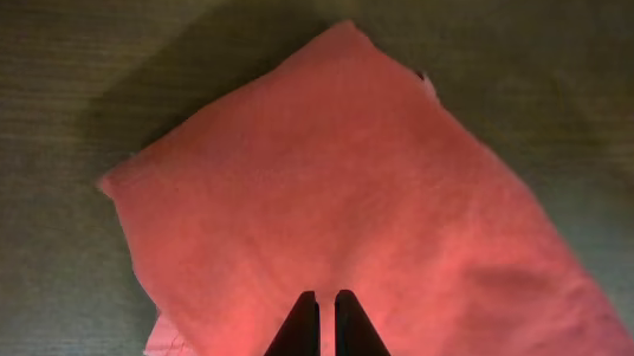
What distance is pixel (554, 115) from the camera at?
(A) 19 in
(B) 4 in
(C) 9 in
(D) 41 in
(C) 9 in
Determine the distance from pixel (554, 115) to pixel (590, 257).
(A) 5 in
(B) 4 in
(B) 4 in
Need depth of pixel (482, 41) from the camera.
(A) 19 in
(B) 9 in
(B) 9 in
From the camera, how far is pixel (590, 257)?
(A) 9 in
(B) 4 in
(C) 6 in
(A) 9 in
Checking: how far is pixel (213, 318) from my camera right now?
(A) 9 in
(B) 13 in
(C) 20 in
(A) 9 in
